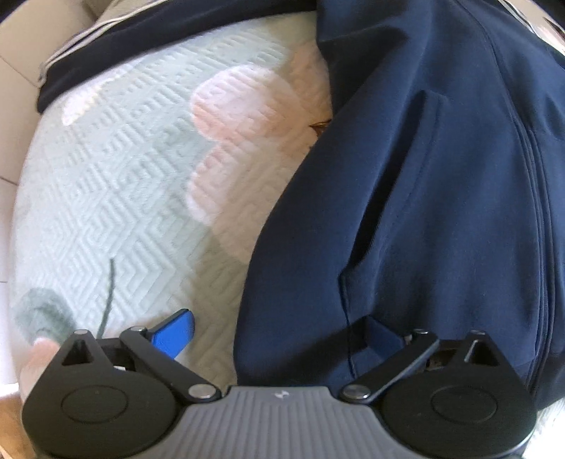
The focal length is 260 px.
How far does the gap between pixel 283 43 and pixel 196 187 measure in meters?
0.16

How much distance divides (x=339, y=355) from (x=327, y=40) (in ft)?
0.73

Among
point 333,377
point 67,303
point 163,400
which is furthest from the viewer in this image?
point 67,303

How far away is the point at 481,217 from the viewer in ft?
0.45

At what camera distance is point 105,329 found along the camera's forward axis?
0.15 metres

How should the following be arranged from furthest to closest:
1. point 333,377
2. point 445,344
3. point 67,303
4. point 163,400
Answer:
point 67,303, point 333,377, point 445,344, point 163,400

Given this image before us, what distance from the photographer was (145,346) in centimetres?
7.6

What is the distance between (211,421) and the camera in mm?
45

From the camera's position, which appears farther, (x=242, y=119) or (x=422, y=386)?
(x=242, y=119)

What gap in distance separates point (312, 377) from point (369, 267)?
63 millimetres

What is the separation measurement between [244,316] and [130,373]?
0.223 feet

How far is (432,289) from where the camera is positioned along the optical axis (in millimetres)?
129

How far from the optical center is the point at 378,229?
0.441 ft

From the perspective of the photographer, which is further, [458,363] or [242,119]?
[242,119]

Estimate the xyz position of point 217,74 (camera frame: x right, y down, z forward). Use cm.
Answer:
(-5.5, -13.3, 19.2)

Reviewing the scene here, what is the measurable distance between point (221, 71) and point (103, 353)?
217mm

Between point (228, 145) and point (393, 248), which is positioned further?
point (228, 145)

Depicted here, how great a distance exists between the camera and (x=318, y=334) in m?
0.12

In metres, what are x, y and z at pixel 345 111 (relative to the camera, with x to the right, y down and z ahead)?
(0.035, -0.067, 0.135)

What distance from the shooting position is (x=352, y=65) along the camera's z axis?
158 millimetres

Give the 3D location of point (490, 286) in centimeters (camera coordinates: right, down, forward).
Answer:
(13.4, 3.3, 12.7)

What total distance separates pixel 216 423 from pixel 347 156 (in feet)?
0.40

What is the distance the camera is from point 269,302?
0.390 feet
